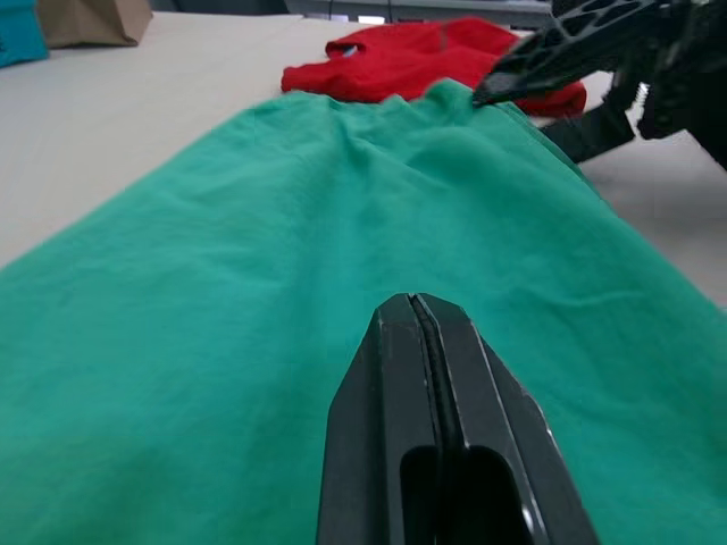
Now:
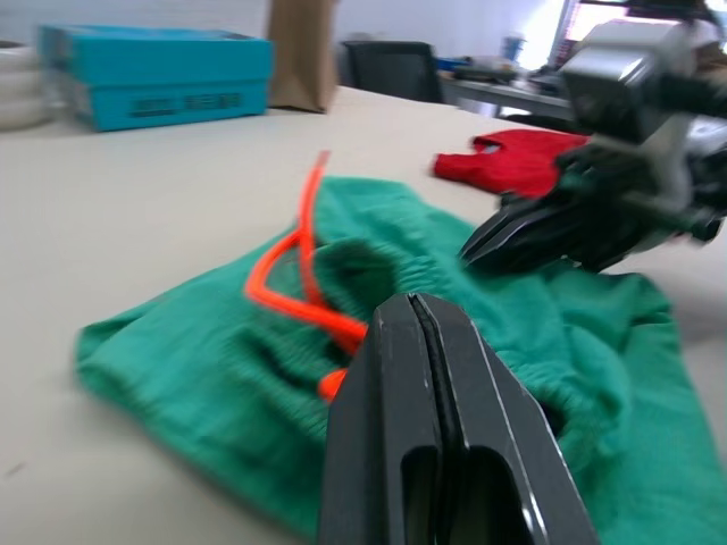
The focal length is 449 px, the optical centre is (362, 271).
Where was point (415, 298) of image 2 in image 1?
on the gripper
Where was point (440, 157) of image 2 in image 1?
[287, 71]
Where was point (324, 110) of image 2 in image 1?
[133, 42]
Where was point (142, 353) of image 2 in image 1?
out of view
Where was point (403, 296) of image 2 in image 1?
on the gripper
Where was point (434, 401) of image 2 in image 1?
on the gripper
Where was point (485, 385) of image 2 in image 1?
on the gripper
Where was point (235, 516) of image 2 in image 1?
out of view
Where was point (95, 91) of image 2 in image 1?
out of view
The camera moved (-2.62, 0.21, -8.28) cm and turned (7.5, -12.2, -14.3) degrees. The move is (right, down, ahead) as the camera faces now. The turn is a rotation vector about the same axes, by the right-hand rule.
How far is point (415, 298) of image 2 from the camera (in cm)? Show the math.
Match in image 1: it moves with the camera, so can't triangulate
Depth by eye ≈ 8.5 cm
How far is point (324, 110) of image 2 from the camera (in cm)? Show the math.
Match in image 1: (133, 42)
Lens distortion: small
Corrected for the turn = (133, 42) rotated by (-7.5, 12.2, 14.3) degrees = (299, 92)
Disparity in x = 299 - 324 = -25 px
Pixels from centre = 299 - 362 = -63 px
Depth = (focal length · move right - pixels from centre · move ahead) / disparity = (449 · (-2.62) - (-63) · (-8.28)) / (-25) = (-1176.38 - 521.64) / (-25) = -1698.02 / (-25) = 67.9 cm
